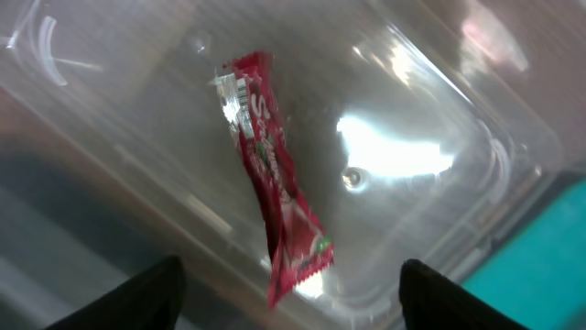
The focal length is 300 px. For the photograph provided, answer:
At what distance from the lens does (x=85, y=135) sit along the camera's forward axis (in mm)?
183

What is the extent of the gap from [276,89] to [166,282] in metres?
0.126

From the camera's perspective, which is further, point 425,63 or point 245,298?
point 245,298

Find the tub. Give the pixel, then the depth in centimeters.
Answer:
(477, 137), 17.9 centimeters

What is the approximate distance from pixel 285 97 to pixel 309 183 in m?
0.055

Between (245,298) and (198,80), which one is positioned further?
(245,298)

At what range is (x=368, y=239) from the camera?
0.624 feet

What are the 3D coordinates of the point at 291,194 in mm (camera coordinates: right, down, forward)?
(-1, 15, 152)

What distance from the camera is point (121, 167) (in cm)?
18.6

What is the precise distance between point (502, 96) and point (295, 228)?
0.144 meters

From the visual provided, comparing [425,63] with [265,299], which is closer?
[425,63]

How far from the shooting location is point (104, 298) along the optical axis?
6.3cm

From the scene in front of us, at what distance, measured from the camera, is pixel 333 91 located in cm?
17.7

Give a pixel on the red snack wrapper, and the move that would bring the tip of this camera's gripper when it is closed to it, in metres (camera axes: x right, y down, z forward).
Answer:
(275, 202), offset (-0.008, -0.016, 0.050)

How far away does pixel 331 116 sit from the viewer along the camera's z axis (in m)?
0.179

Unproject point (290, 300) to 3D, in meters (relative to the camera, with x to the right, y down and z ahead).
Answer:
(-0.002, 0.089, 0.196)

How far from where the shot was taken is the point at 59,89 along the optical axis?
0.179m

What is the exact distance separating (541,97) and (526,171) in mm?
46

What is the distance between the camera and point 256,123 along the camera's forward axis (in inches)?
5.49
